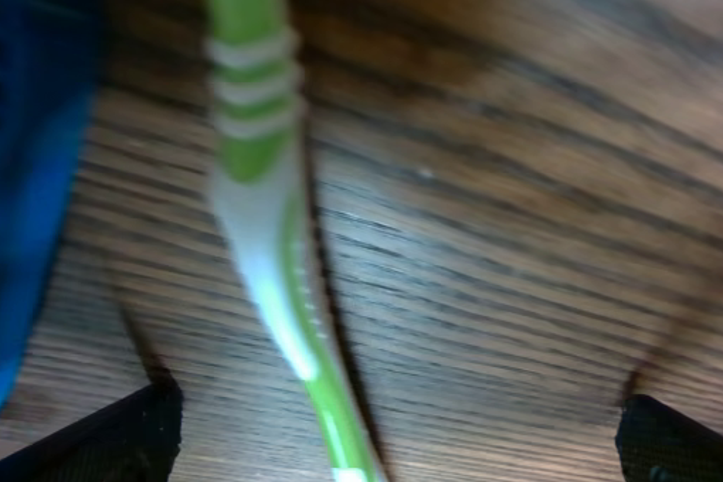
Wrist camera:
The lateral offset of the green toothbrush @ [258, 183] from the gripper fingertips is 17 mm left.
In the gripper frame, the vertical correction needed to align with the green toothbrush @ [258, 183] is 53 mm up.
